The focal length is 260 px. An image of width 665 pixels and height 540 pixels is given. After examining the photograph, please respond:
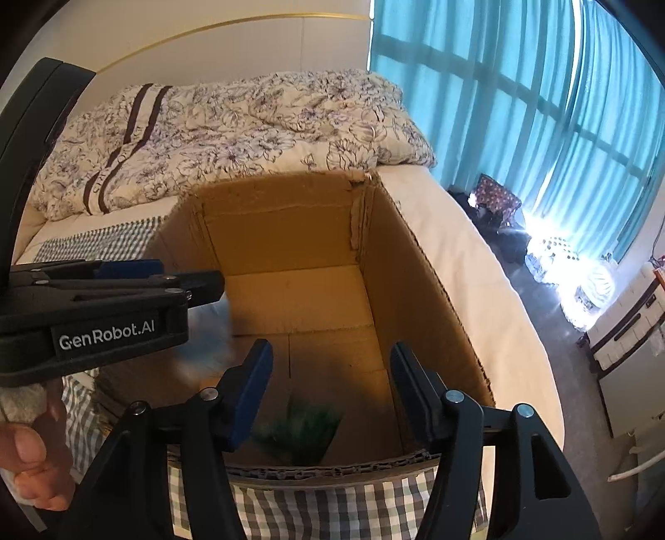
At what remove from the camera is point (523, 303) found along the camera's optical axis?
1.172m

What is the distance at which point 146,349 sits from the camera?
0.070 metres

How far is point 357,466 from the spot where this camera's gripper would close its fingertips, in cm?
6.1

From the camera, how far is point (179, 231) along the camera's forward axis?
9.35 inches

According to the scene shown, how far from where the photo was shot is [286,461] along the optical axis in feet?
0.666

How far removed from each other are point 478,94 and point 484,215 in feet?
2.716

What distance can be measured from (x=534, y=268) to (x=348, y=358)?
1.608m

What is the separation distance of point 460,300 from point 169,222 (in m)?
0.383

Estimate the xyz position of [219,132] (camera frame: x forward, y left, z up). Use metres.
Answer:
(0.675, 0.363, 0.475)

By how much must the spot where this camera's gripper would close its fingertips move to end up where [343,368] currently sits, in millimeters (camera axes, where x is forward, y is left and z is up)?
(143, -11, -62)

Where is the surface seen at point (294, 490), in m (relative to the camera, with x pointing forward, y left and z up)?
(0.178, 0.036, -0.198)

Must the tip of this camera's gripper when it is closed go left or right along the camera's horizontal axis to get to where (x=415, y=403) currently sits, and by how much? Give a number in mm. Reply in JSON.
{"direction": "right", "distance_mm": 28}

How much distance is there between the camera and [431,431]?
0.064 meters

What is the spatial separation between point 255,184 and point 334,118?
0.469m

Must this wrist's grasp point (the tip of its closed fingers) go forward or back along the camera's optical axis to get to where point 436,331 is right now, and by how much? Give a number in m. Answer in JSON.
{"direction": "forward", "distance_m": 0.033}

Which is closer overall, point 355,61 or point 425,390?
point 425,390

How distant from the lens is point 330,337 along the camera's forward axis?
299 millimetres

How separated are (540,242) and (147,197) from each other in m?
1.923

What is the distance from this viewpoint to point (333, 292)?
1.127ft

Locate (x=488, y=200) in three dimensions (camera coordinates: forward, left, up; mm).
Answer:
(1539, -1129, 567)

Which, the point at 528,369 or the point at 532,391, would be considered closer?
the point at 532,391

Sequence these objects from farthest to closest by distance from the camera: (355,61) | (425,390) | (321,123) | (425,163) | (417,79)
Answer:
(417,79) → (355,61) → (425,163) → (321,123) → (425,390)

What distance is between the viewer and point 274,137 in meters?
0.579

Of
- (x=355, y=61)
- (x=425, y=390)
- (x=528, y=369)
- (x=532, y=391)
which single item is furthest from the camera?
(x=355, y=61)

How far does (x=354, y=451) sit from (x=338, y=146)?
585mm

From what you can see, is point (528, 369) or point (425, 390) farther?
point (528, 369)

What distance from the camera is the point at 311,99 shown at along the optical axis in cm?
64.3
